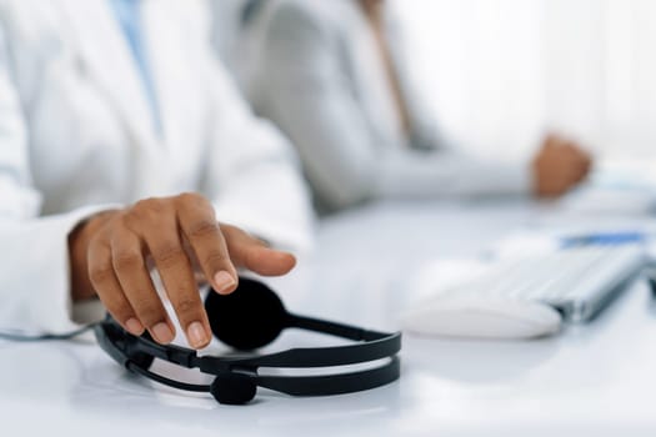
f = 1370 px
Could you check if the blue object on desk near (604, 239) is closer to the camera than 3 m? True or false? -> True.
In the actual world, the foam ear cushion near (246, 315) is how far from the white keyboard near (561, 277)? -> About 0.291 m.
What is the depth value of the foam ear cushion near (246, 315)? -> About 0.977 m.
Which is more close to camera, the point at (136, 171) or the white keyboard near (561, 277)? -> The white keyboard near (561, 277).
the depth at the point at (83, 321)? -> About 1.051 m.
